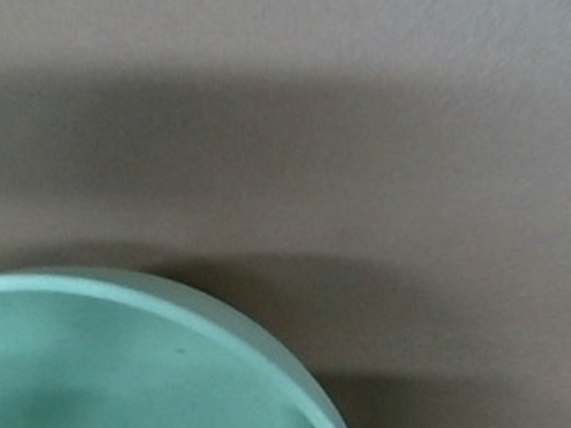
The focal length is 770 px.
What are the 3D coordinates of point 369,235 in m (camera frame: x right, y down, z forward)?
(0.021, 0.005, 0.189)

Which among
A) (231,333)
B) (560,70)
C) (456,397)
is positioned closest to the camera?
(231,333)

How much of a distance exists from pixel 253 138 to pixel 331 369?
62mm

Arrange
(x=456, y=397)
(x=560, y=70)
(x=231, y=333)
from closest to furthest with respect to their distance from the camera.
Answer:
(x=231, y=333) < (x=560, y=70) < (x=456, y=397)

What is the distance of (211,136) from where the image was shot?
18.8 centimetres

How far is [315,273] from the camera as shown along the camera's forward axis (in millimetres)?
193

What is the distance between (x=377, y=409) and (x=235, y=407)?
3.6 centimetres

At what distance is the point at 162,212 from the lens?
19.4 centimetres

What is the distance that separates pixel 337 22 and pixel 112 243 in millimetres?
78

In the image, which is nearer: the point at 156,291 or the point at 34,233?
the point at 156,291

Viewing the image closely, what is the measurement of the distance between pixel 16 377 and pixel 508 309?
125 millimetres

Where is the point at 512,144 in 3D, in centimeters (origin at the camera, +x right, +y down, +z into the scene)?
(5.4, -1.7, 17.9)

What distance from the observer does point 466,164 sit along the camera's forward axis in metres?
0.182

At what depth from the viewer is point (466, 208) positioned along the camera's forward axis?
0.604 ft

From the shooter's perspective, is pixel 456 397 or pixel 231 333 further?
pixel 456 397

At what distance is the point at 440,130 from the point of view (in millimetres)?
181

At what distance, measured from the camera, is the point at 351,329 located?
195mm

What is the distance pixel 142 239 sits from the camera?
197 millimetres

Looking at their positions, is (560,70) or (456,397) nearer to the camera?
(560,70)

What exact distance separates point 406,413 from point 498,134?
0.075 metres

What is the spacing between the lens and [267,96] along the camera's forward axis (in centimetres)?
18.5

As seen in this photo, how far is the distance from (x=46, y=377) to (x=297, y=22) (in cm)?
11.0

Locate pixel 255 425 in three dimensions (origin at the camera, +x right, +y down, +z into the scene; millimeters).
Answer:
(-7, 54, 199)
